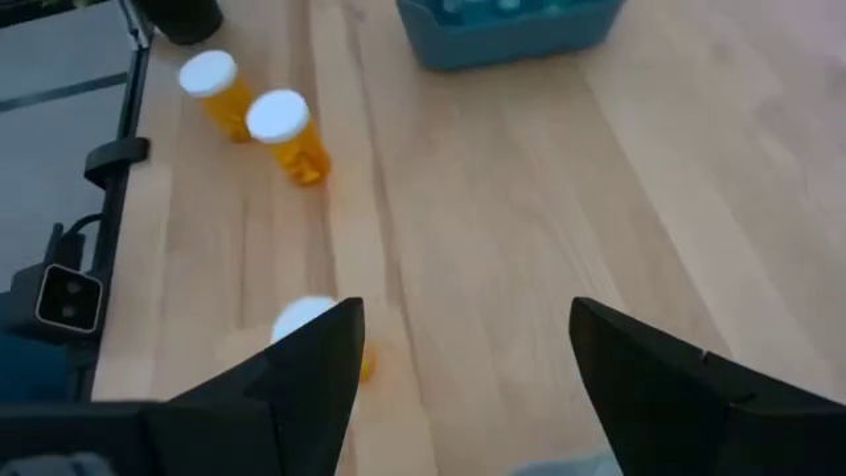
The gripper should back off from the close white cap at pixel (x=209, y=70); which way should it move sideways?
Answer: right
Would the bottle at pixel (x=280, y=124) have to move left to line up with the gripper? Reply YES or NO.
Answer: NO.
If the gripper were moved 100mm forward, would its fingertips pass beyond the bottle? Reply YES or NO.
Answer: NO.
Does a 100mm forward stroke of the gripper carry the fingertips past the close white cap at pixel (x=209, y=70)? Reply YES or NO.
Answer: NO.
